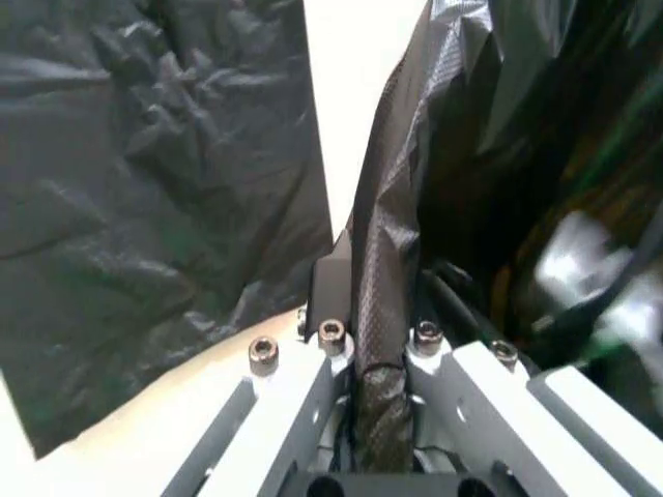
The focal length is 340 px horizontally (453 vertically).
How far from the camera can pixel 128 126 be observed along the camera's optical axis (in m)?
0.31

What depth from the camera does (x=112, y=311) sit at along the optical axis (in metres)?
0.31

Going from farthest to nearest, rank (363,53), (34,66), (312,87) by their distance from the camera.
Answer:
1. (363,53)
2. (312,87)
3. (34,66)

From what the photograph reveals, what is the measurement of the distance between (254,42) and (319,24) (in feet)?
0.40

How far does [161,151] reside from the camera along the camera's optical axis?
0.33m

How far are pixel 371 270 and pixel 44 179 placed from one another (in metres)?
0.30

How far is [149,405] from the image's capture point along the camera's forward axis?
36.0 centimetres

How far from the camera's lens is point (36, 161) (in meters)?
0.26

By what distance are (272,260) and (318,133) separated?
12.8cm

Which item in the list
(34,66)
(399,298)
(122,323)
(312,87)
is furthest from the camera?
(312,87)

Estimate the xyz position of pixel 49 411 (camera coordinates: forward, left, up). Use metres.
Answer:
(0.272, 0.228, -0.099)

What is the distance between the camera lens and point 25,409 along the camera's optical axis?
261 millimetres

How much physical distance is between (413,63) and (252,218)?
29.8 centimetres

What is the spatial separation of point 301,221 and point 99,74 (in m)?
0.23

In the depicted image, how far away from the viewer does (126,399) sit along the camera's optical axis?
1.051 feet

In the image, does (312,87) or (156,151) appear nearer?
(156,151)

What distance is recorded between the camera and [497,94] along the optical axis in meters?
0.11

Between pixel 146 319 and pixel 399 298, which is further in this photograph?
pixel 146 319

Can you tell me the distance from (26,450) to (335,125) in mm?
425

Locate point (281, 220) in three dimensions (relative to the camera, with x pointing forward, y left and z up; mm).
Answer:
(401, 57, 27)

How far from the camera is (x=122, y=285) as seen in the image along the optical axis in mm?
313

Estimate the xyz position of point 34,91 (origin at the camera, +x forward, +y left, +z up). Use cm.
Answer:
(25.6, 22.5, 9.1)
